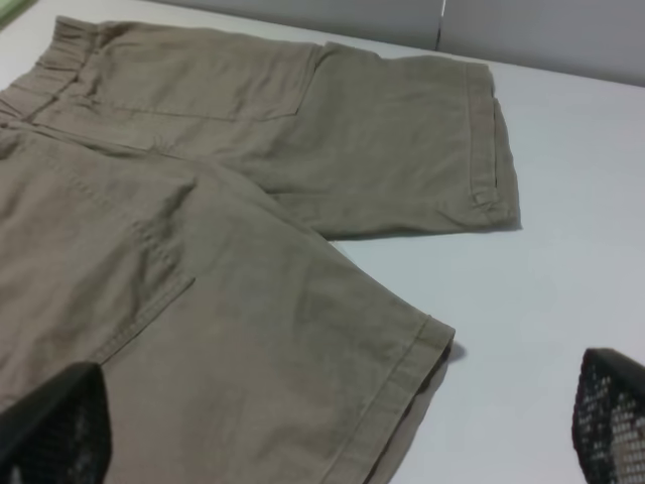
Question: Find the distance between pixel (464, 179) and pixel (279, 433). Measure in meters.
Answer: 0.266

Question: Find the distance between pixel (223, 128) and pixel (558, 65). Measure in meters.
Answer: 0.349

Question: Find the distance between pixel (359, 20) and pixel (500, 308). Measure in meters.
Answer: 0.371

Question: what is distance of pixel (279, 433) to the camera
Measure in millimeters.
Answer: 384

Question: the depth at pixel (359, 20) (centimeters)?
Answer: 66.5

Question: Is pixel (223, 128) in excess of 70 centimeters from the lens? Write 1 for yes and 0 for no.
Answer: 0

